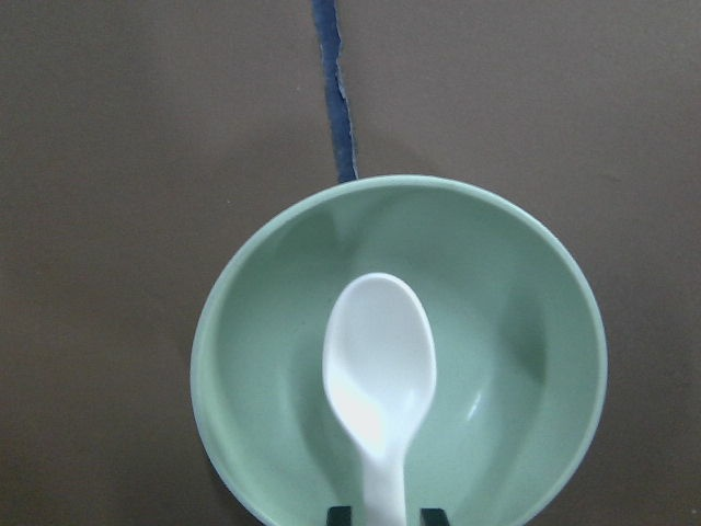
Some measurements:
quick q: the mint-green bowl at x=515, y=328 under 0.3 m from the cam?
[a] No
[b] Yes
b
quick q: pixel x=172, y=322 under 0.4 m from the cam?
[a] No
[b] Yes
b
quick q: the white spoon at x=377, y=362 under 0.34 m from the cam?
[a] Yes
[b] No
a
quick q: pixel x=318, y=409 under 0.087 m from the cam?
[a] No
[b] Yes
a
